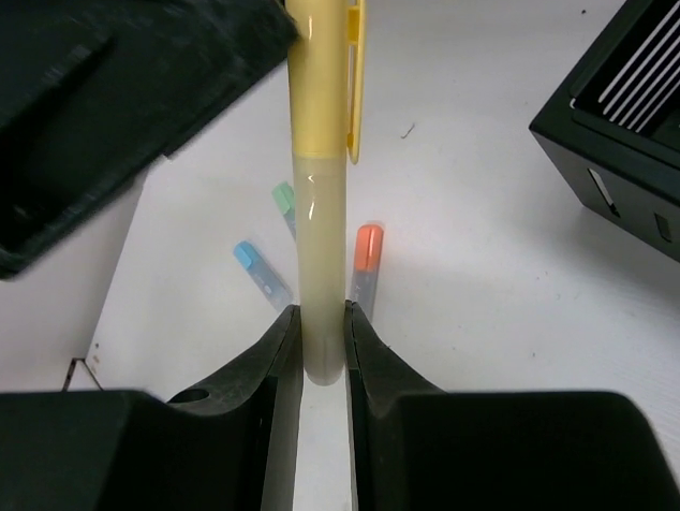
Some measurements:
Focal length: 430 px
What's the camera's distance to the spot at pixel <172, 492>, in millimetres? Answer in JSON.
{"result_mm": 40}
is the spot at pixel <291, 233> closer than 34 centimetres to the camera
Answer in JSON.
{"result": false}
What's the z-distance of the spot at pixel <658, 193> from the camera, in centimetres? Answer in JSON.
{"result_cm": 16.2}
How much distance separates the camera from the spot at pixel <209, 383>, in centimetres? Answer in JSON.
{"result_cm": 8.1}
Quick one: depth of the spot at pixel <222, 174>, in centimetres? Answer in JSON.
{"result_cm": 61.2}
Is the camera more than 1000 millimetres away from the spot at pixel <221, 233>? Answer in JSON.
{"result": false}
